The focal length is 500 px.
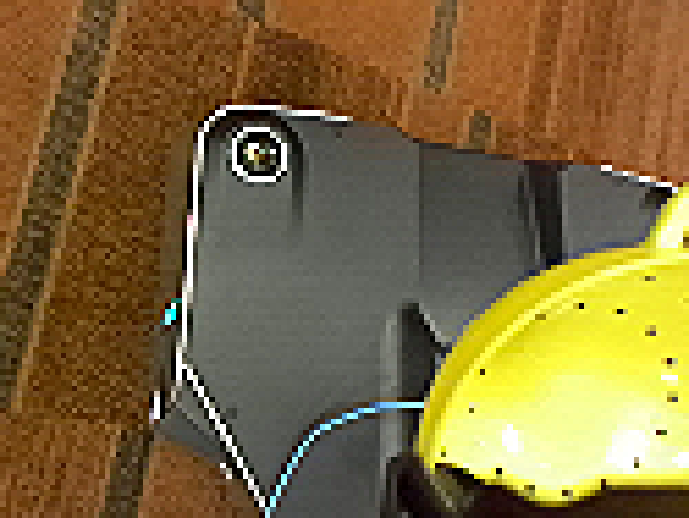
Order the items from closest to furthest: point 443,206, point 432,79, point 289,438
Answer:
point 289,438 → point 443,206 → point 432,79

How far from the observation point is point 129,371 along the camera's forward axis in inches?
26.94

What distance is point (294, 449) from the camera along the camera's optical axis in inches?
16.97

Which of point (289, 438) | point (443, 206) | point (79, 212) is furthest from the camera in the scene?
point (79, 212)

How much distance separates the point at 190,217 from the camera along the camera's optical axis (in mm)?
444

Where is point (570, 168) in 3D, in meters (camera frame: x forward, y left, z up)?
(0.612, -0.272, 0.110)

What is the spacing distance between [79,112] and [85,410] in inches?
15.96

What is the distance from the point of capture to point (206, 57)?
736 millimetres

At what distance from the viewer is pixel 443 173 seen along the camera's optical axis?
0.583 metres

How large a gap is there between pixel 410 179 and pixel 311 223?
12.2 centimetres

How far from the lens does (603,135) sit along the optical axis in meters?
1.017

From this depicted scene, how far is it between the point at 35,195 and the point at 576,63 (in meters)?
0.979

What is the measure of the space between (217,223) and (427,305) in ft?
0.746

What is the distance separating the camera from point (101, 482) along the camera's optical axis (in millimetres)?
668

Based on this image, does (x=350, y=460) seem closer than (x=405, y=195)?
Yes

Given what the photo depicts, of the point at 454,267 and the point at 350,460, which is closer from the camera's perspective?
the point at 350,460

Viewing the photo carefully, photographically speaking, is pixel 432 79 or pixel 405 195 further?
pixel 432 79

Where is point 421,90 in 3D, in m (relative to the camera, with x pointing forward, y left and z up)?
(0.867, -0.132, 0.290)

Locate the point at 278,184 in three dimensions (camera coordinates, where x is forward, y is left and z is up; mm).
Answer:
(468, 62, 70)

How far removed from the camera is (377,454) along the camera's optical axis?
0.455 m

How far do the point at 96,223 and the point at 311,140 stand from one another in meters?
0.368

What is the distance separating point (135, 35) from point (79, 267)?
0.336 meters

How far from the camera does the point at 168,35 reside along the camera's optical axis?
71.7cm
